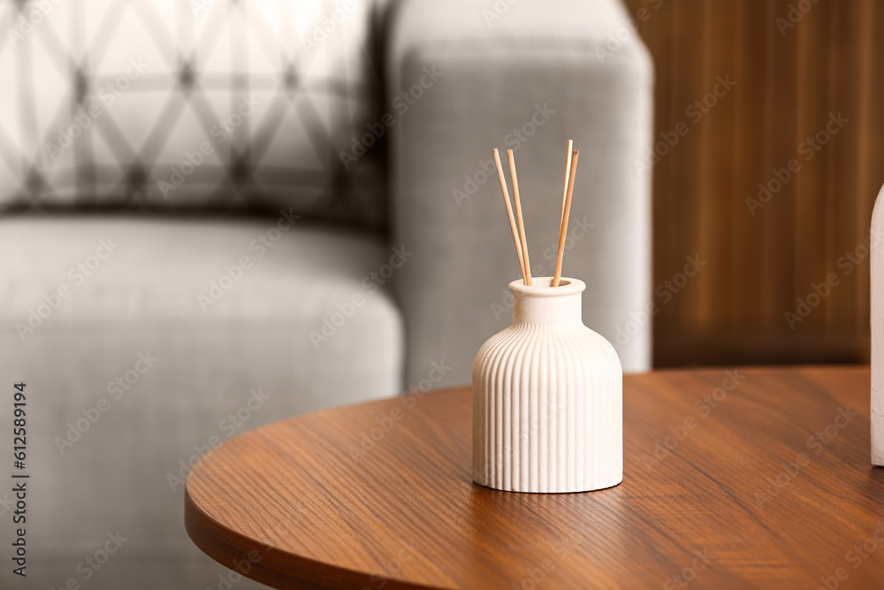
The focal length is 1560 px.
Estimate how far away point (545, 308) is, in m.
0.83
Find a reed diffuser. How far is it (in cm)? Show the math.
Position in the image: (547, 379)
Endpoints: (550, 490), (568, 140)
Size in the image = sqrt((568 - 550)^2 + (490 - 140)^2) = 350 px
Physical size: about 18.4 cm
Distance = focal length * physical size / size in the image = 1560 * 18.4 / 350 = 82.0 cm
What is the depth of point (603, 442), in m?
0.82
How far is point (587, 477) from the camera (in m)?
0.81
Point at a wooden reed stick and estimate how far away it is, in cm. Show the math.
Position in the image: (519, 217)
Endpoints: (510, 149), (529, 286)
Size in the image = sqrt((529 - 510)^2 + (286 - 149)^2) = 138 px
Physical size: about 7.5 cm
Distance = focal length * physical size / size in the image = 1560 * 7.5 / 138 = 84.8 cm
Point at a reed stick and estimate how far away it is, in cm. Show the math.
Position in the image: (509, 213)
Endpoints: (495, 148), (527, 282)
Size in the image = sqrt((527 - 495)^2 + (282 - 148)^2) = 138 px
Physical size: about 7.6 cm
Distance = focal length * physical size / size in the image = 1560 * 7.6 / 138 = 85.9 cm
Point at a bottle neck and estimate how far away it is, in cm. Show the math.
Position in the image: (547, 302)
Endpoints: (513, 302), (581, 301)
Size in the image = sqrt((581 - 513)^2 + (302 - 301)^2) = 68 px
Physical size: about 3.6 cm
Distance = focal length * physical size / size in the image = 1560 * 3.6 / 68 = 82.6 cm
